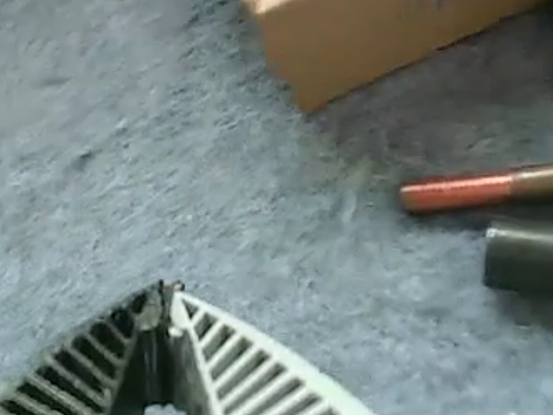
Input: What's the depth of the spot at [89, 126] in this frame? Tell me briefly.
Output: I'd estimate 0.245 meters.
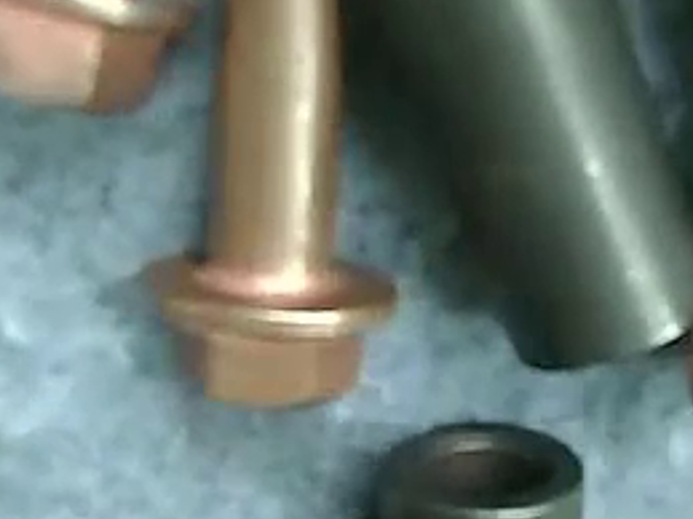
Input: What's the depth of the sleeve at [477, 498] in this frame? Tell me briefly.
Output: I'd estimate 0.096 meters.
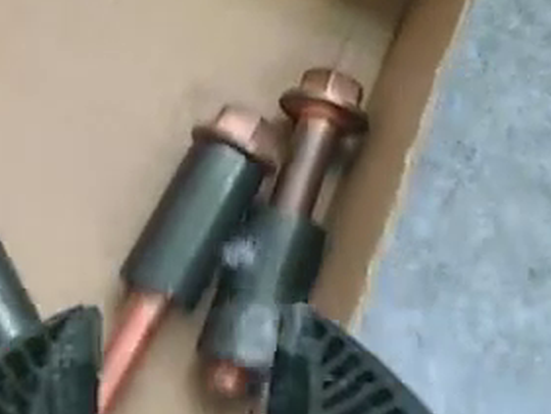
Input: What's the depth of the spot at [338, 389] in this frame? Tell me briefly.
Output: I'd estimate 0.107 meters.
